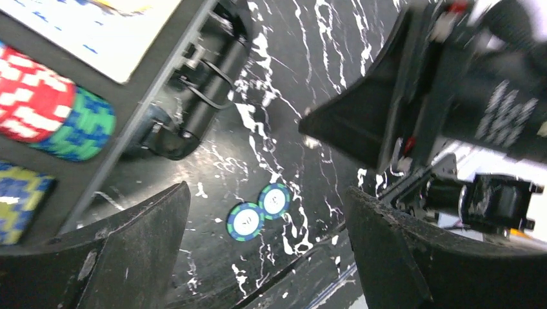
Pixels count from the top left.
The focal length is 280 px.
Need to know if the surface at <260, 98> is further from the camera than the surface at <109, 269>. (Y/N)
Y
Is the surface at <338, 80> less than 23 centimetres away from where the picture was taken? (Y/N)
N
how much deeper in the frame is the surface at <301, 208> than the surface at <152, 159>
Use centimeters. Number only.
10
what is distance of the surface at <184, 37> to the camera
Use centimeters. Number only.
18
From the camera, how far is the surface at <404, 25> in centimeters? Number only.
14
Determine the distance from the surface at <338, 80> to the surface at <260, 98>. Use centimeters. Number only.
11
